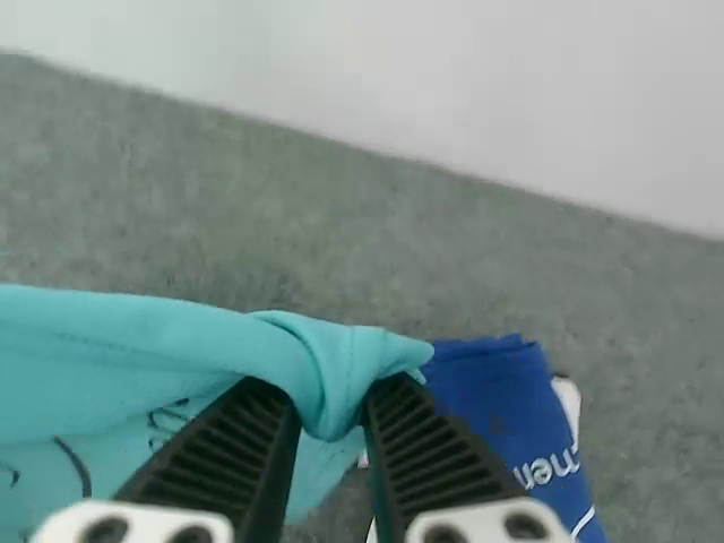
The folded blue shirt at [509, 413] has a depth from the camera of 33 centimetres.
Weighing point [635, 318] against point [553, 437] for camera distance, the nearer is point [553, 437].
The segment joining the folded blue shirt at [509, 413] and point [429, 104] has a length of 30 centimetres.
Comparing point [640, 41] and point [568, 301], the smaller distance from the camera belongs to point [640, 41].
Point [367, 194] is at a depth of 51 centimetres.
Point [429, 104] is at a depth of 50 centimetres.
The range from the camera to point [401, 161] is 55 centimetres.
